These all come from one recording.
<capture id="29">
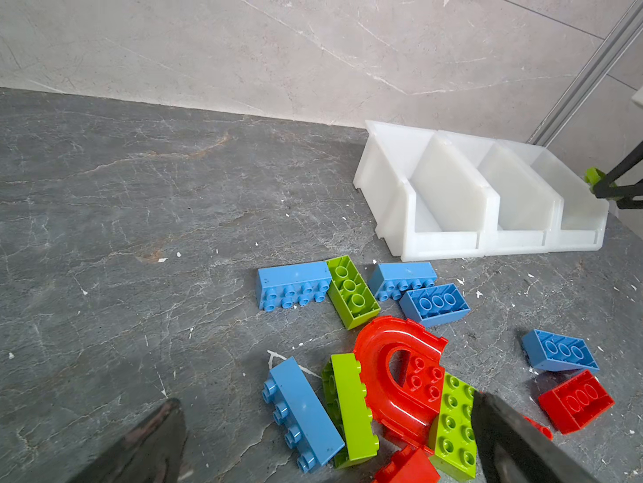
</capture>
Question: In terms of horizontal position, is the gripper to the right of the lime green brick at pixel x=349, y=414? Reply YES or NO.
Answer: NO.

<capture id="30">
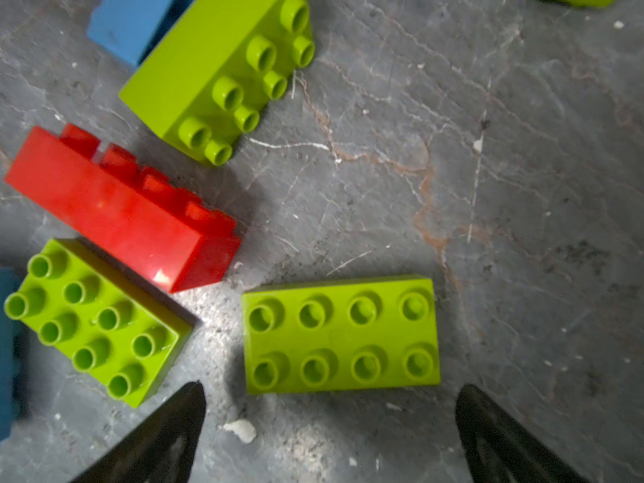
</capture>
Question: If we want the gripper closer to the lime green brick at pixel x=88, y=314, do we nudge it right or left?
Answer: Left.

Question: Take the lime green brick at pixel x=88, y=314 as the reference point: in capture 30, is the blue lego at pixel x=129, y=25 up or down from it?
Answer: Up.

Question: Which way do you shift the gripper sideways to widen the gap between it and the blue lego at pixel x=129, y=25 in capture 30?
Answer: Right.

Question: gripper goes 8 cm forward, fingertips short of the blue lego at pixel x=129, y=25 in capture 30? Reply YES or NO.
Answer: NO.

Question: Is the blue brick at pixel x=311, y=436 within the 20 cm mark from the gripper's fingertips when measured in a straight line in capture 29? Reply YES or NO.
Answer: YES.

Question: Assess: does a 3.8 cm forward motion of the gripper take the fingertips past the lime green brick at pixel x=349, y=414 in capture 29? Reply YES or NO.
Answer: NO.

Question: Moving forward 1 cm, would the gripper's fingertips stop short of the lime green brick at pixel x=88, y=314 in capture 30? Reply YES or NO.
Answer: YES.

